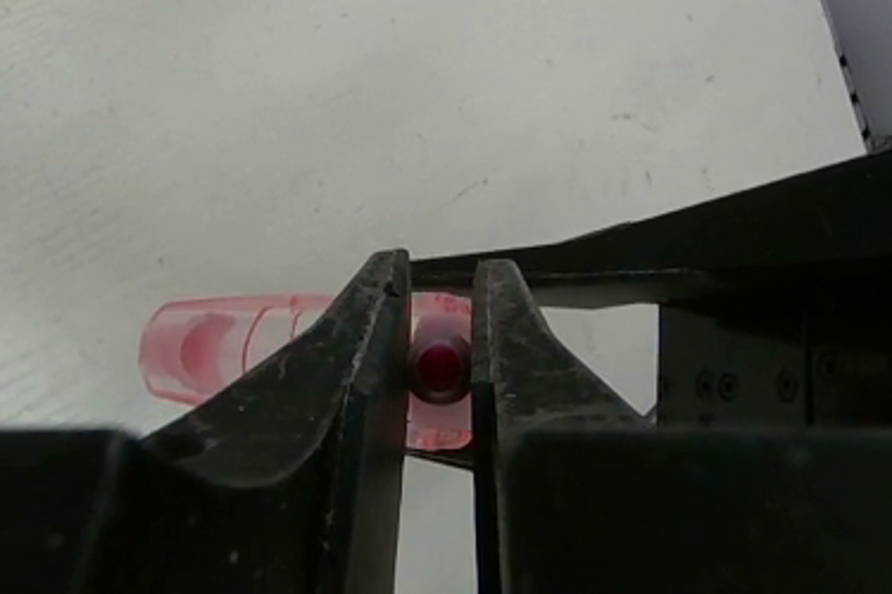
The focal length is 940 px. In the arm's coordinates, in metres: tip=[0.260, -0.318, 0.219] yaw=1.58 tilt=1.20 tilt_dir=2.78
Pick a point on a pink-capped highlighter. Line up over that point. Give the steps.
Pink-capped highlighter: at (203, 343)
Where the gripper would land: (35, 302)
Gap right in the picture ≈ -0.010 m, after correcting for the viewing angle (in raw pixels, the point is right of the landing spot)
Gap up in the picture ≈ -0.011 m
Picture right, in the arm's axes = (cos(yaw), sin(yaw)) = (cos(1.58), sin(1.58)) = (-0.009, 1.000)
Picture up, in the arm's axes = (-sin(yaw), cos(yaw)) = (-1.000, -0.009)
Move = gap right × picture right + gap up × picture up = -0.010 × (-0.009, 1.000) + (-0.011) × (-1.000, -0.009) = (0.011, -0.010) m
New position = tip + move = (0.260, -0.318) + (0.011, -0.010) = (0.271, -0.328) m
Length of the move = √(0.011² + (-0.010)²) = 0.015 m
Lined up to begin with (within 0.02 m)? 0.015 < 0.02, so yes
